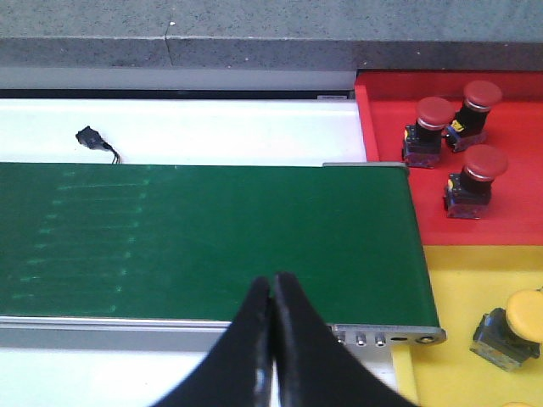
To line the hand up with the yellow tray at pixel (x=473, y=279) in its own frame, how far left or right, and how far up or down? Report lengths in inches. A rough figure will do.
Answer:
right 7 inches, down 6 inches
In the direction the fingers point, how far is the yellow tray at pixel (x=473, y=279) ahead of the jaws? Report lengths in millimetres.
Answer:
around 241 millimetres
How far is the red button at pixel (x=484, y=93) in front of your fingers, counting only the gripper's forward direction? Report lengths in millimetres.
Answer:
around 347 millimetres
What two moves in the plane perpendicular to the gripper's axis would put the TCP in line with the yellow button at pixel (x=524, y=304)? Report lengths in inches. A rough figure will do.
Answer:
right 7 inches, down 4 inches
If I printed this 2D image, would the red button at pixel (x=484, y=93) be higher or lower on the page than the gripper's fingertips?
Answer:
higher
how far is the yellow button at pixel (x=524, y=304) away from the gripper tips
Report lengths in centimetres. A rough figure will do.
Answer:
around 26 centimetres
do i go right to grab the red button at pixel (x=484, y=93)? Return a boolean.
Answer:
true
